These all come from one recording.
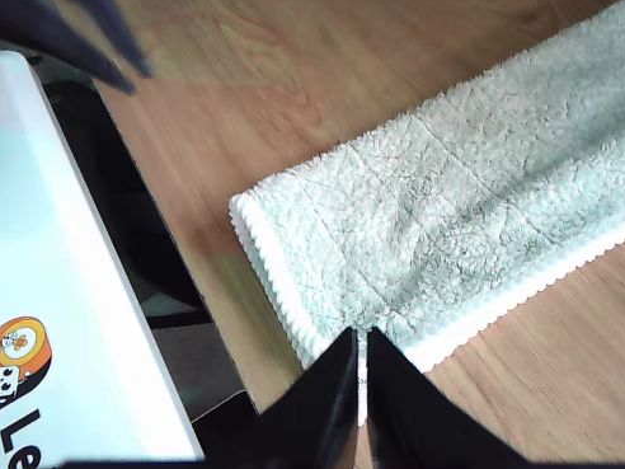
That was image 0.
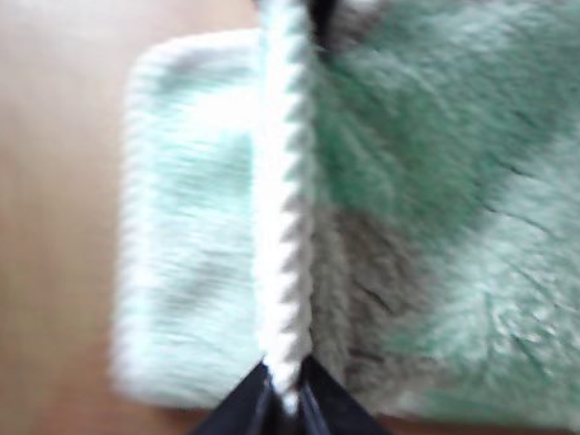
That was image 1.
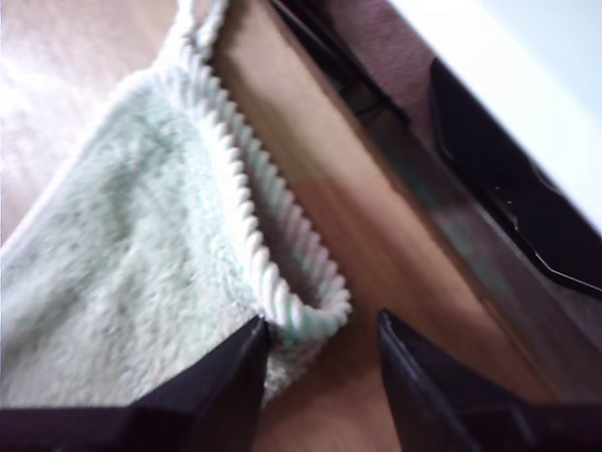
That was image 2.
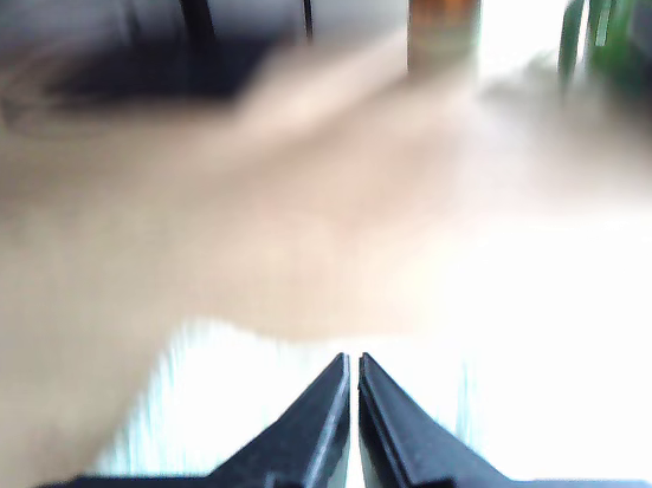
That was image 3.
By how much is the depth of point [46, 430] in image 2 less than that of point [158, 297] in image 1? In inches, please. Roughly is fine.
6 in
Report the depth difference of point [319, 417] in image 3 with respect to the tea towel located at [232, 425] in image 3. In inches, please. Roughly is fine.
approximately -5 in
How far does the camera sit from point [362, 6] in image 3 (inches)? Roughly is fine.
approximately 20 in
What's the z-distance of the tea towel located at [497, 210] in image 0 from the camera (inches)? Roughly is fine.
approximately 11 in
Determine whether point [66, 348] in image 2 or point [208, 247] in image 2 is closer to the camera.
point [208, 247] in image 2
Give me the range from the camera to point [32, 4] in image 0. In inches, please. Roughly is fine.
approximately 9 in
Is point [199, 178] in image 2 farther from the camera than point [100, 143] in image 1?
no
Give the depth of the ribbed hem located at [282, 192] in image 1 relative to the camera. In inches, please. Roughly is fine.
approximately 5 in
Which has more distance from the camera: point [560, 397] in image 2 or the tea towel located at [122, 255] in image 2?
the tea towel located at [122, 255] in image 2
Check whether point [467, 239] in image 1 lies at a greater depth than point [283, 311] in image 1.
yes
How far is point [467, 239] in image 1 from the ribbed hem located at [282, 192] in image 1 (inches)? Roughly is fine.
approximately 3 in
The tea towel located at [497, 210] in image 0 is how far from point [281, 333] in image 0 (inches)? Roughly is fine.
approximately 5 in
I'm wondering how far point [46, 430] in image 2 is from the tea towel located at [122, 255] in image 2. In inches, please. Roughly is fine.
approximately 5 in
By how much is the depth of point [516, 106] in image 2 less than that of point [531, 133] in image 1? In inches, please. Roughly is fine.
2 in
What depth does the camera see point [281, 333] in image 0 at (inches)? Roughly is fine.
approximately 12 in
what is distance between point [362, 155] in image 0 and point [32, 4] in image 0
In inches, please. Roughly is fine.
approximately 7 in
